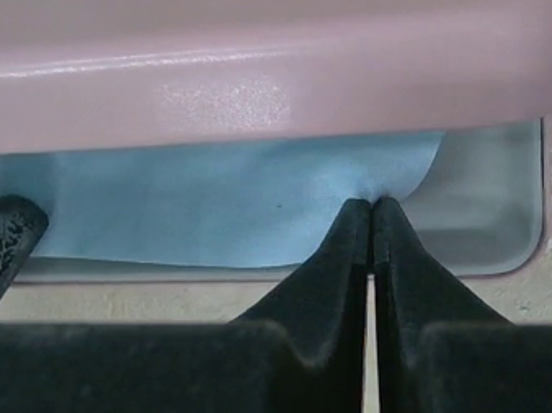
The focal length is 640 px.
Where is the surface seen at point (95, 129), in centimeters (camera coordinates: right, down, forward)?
(-2.5, -1.1, 9.4)

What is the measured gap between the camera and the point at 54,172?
18.1 cm

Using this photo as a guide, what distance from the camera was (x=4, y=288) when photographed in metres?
0.181

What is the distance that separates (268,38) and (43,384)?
0.061 meters

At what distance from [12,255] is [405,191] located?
0.105 metres

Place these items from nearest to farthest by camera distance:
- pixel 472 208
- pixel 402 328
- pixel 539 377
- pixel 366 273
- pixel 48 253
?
pixel 539 377 < pixel 402 328 < pixel 366 273 < pixel 472 208 < pixel 48 253

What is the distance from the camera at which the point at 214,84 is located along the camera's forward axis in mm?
89

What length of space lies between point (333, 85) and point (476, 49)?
20mm

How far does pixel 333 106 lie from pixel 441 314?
0.031 meters

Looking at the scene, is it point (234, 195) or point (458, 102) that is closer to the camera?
point (458, 102)

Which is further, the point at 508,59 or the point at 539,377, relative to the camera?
the point at 508,59

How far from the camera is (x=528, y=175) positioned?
0.156 metres

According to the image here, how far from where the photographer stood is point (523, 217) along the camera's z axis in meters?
0.159

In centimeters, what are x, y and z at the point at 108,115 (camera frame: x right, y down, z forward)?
(-2.3, -1.3, 9.3)

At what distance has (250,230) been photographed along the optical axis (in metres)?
0.172

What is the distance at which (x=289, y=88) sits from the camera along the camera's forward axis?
8.7 cm

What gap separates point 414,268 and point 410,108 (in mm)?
27

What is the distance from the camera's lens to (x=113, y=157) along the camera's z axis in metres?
0.175

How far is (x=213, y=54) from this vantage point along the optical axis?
8.7 cm

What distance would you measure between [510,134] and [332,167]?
45mm

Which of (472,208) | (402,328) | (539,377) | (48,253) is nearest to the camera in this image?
(539,377)

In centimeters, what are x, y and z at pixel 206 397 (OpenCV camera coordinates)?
(-0.3, 1.0, 3.4)

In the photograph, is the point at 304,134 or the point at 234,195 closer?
the point at 304,134
